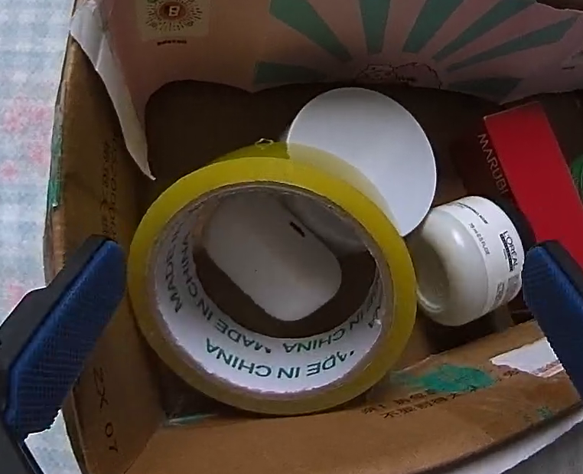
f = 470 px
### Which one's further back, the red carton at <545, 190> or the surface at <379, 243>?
The red carton at <545, 190>

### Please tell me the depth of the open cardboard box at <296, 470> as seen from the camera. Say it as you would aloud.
Twelve centimetres

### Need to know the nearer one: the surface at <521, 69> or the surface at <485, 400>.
The surface at <485, 400>

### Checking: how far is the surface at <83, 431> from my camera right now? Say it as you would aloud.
Ten centimetres

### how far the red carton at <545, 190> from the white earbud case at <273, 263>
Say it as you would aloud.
Fourteen centimetres

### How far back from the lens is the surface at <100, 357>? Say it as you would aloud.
Twelve centimetres

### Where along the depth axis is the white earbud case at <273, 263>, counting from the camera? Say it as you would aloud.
Nineteen centimetres

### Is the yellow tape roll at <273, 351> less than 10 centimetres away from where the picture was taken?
No

